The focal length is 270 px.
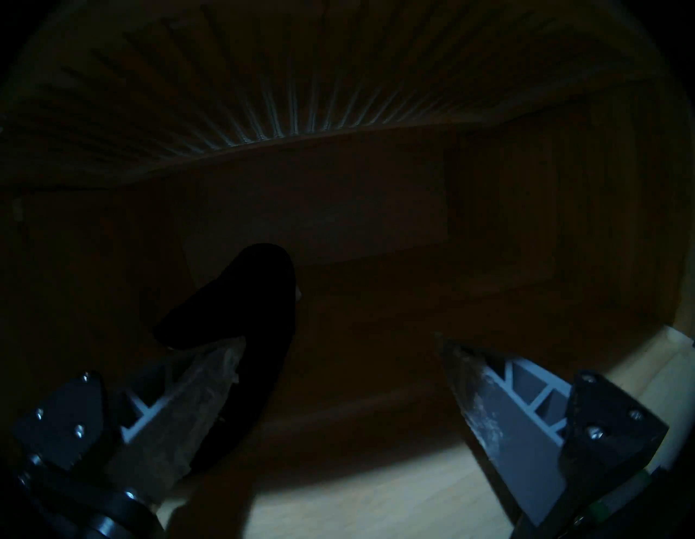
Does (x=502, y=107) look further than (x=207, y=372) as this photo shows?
Yes

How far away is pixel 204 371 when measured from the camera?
78mm

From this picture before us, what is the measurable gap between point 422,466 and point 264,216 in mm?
305

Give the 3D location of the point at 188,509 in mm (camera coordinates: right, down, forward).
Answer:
(-55, 84, 72)

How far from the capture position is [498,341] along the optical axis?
5.77 inches

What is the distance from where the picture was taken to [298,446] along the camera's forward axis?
103 mm

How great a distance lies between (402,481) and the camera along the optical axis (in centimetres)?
8.2

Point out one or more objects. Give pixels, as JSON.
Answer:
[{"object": "socks", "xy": [239, 331]}]

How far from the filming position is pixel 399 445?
97mm

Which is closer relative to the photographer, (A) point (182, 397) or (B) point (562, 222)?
(A) point (182, 397)

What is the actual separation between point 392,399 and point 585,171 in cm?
21.1

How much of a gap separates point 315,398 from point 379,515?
0.064m

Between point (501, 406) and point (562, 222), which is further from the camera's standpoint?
point (562, 222)

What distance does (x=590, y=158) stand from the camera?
157 millimetres

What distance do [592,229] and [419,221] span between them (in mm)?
209

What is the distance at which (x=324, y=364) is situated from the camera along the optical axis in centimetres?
15.4

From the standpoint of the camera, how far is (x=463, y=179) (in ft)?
1.043

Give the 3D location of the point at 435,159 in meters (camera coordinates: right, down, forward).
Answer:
(0.121, -0.144, 0.338)
